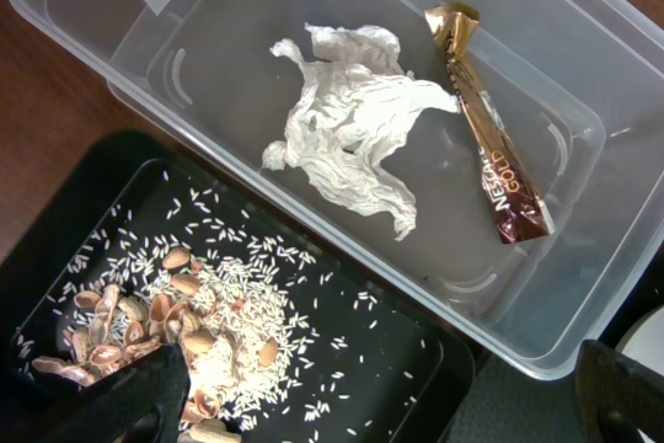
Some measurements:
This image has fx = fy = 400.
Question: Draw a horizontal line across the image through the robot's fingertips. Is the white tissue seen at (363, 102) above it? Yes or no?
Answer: yes

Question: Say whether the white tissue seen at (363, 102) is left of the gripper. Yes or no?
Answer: yes

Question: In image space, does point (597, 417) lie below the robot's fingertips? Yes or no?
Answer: yes

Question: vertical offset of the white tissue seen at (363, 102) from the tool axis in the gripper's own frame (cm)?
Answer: 3 cm up

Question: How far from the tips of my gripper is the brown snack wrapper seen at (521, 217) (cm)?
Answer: about 20 cm

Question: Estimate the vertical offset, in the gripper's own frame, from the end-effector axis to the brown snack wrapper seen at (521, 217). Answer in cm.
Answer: 4 cm down

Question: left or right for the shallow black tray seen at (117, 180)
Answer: left

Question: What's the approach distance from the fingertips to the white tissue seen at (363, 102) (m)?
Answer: about 0.18 m

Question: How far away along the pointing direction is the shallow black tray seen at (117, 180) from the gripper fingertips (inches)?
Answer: about 7 in

